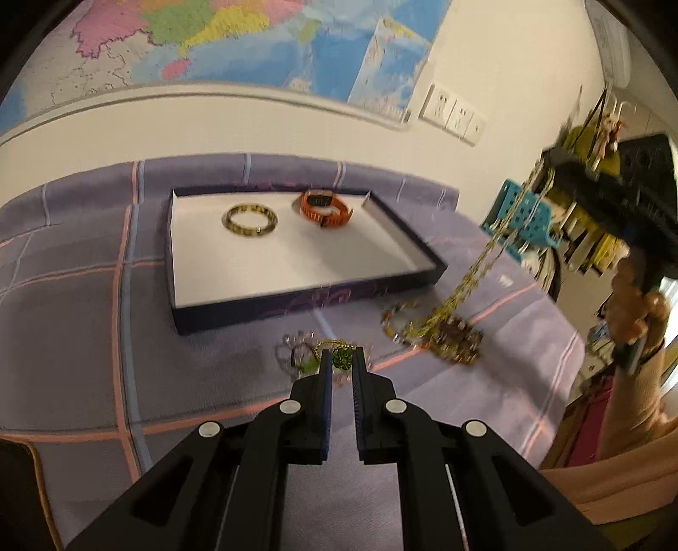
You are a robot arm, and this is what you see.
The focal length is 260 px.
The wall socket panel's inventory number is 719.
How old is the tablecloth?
I can't tell the tablecloth's age from the photo.
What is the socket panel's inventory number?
It is 719.
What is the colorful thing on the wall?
It is a map.
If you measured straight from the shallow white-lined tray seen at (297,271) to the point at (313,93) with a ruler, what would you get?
30 centimeters
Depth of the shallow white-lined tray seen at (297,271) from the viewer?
26 centimeters
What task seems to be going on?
Bracelets and similar jewelry seem to be getting picked up from the table, perhaps to go in the open box.
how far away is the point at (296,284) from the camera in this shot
24 centimeters
